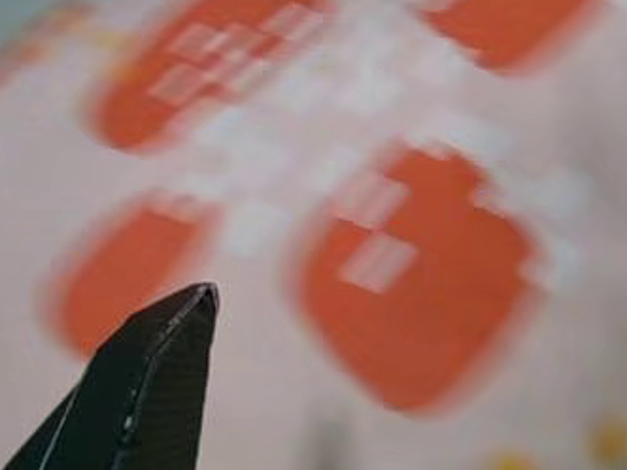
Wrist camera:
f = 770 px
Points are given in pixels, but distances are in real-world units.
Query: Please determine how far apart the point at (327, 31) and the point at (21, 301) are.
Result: 5 in
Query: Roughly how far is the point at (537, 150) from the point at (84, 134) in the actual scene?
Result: 6 in
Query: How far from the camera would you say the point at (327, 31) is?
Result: 10 in
